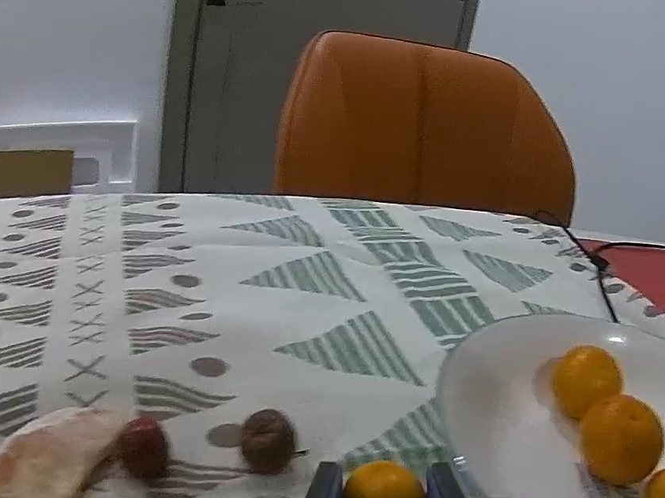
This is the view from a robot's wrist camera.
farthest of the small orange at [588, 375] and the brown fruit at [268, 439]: The small orange
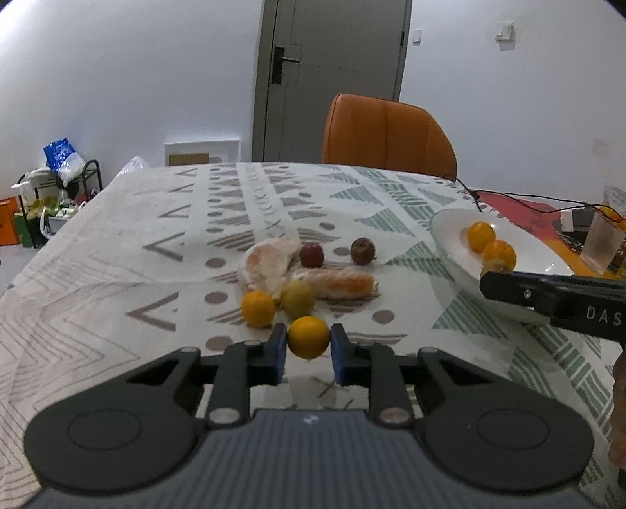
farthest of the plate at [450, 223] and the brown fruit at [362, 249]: The plate
